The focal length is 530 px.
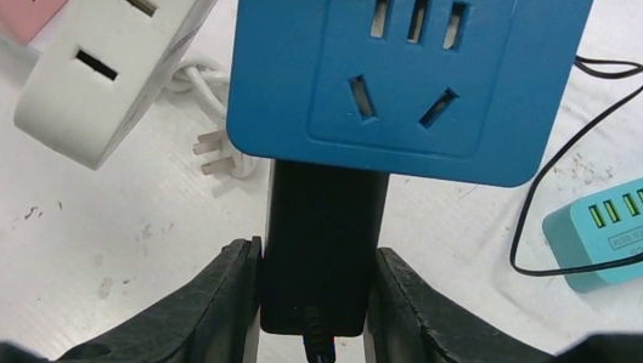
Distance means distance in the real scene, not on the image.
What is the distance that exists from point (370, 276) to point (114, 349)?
0.221 feet

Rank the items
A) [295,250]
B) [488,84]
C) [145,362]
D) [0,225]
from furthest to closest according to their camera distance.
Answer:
[0,225]
[295,250]
[488,84]
[145,362]

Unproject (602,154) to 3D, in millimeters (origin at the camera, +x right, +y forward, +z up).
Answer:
(176, 329, 17)

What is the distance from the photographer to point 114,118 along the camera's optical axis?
0.291 feet

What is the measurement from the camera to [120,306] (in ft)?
0.92

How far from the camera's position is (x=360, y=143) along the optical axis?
0.09 meters

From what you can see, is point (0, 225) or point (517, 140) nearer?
point (517, 140)

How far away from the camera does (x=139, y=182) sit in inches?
11.99

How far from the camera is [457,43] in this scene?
0.09m

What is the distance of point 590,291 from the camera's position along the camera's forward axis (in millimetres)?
292

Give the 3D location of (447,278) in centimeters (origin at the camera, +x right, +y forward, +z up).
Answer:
(7.1, 29.7, -5.5)

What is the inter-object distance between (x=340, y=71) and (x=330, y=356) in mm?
72

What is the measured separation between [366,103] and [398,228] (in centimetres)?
22.1

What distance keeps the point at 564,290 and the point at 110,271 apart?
0.26 metres

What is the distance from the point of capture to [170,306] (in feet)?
0.31

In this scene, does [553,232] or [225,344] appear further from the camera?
[553,232]

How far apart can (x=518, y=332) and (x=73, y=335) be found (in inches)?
9.45

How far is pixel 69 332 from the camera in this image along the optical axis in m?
0.28

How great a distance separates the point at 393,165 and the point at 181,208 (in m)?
0.23

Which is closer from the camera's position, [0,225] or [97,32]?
[97,32]

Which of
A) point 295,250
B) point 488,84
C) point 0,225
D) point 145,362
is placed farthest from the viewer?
point 0,225

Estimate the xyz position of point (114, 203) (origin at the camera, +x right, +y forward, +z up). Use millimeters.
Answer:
(-118, 300, -13)

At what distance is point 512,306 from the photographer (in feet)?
0.96
